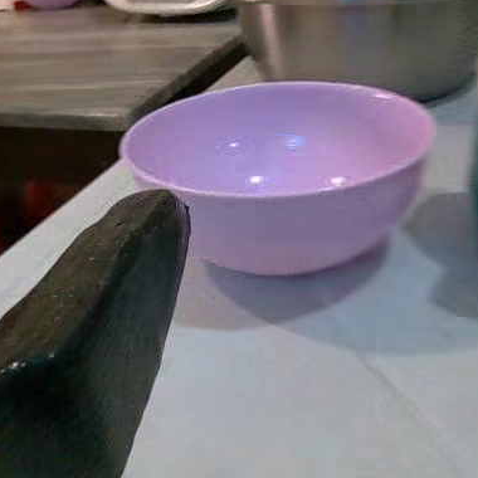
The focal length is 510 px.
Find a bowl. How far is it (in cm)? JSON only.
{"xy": [293, 176], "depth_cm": 29.9}
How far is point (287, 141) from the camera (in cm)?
30.0
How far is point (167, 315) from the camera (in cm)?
8.9
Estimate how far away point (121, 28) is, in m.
0.793
